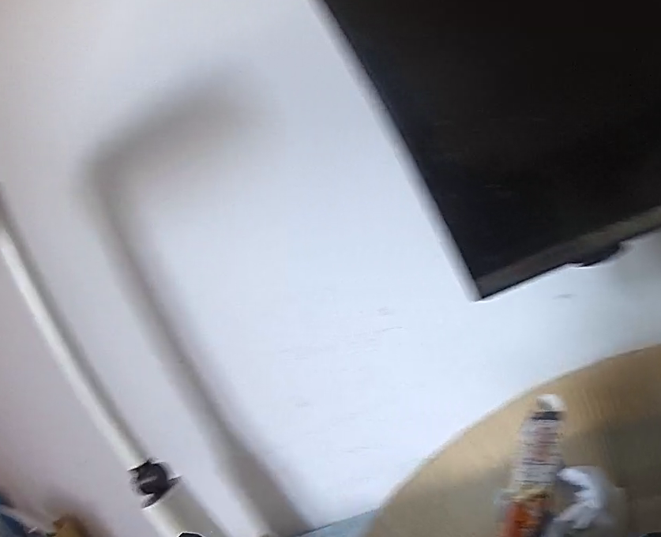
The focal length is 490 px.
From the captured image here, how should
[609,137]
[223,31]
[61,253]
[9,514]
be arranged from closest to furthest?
[609,137] < [223,31] < [61,253] < [9,514]

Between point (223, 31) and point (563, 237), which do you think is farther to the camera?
point (223, 31)

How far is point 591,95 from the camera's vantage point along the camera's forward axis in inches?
7.60

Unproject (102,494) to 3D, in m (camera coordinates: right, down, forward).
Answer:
(-0.256, 0.221, 0.440)

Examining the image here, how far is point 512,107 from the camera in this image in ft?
0.683

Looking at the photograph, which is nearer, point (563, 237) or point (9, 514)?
point (563, 237)

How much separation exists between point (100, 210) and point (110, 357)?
123 mm

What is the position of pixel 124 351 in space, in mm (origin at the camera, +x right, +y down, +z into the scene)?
(-173, 59, 376)

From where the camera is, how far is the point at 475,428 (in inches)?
10.97

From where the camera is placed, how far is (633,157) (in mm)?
190

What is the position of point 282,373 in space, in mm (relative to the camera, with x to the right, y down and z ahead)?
(-33, 70, 324)

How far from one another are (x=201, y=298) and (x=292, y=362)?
0.080 metres

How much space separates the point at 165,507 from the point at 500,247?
29.5 centimetres

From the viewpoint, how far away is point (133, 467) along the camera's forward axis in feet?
1.072

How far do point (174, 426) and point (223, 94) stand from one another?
0.258 m

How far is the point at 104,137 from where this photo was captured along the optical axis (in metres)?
0.343

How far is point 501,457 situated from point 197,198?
0.859 feet

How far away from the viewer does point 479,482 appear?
26.9 cm

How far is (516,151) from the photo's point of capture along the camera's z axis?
21.1 cm

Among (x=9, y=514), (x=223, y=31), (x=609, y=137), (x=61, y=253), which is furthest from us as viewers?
(x=9, y=514)

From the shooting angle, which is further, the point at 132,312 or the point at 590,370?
the point at 132,312

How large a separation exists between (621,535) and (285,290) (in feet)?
0.788

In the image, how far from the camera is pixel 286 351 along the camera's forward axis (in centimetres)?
31.9
